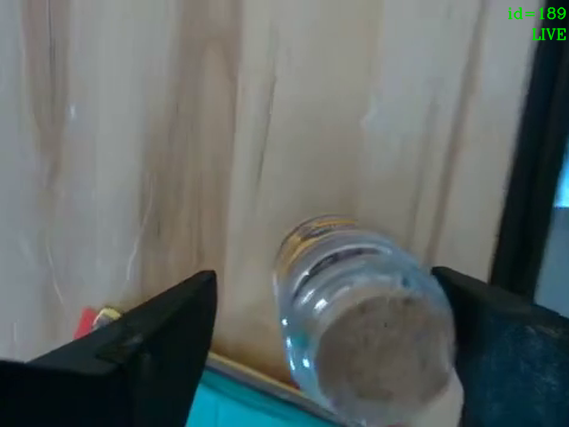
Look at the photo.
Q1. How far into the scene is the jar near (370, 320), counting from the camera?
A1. 0.081 m

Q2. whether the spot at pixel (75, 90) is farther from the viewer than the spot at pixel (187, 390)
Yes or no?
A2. yes

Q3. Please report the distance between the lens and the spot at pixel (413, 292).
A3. 0.082 m

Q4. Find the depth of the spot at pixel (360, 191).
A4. 0.134 m

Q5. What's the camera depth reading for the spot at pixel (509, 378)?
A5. 0.072 m

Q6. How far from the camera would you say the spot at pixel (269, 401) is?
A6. 0.133 m

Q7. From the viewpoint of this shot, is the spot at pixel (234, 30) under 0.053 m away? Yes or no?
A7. no

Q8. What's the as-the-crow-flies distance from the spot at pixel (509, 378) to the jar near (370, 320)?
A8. 0.028 m

